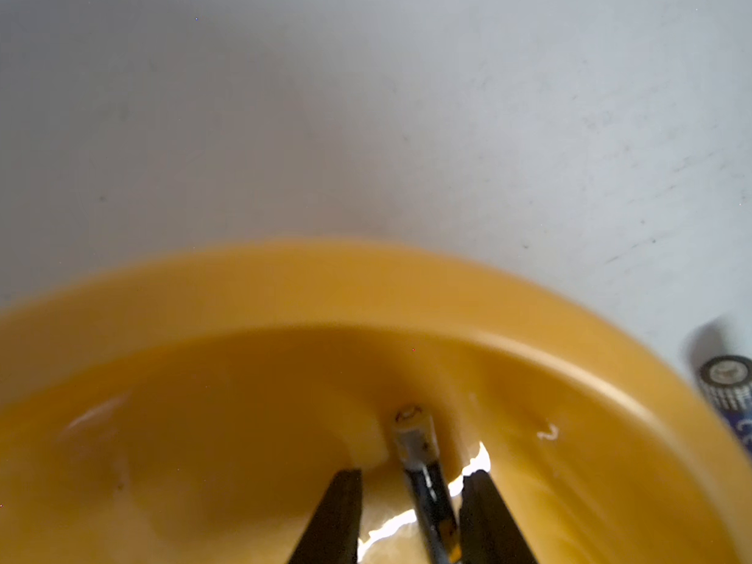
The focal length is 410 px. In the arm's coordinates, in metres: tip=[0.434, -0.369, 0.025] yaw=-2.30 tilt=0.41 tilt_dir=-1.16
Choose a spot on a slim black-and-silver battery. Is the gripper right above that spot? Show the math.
Slim black-and-silver battery: at (414, 427)
Where the gripper would land: (415, 486)
Error right in the image ≈ -0.001 m
Error up in the image ≈ 0.014 m
Image right, in the arm's axes = (cos(yaw), sin(yaw)) = (cos(-2.30), sin(-2.30)) = (-0.666, -0.746)
Image up, in the arm's axes = (-sin(yaw), cos(yaw)) = (0.746, -0.666)
Move = error right × image right + error up × image up = -0.001 × (-0.666, -0.746) + 0.014 × (0.746, -0.666) = (0.011, -0.009) m
Goal = tip + move = (0.434, -0.369) + (0.011, -0.009) = (0.445, -0.378) m
Length of the move = √(0.011² + (-0.009)²) = 0.014 m
Lined up (within 0.02 m)? 0.014 < 0.02, so yes
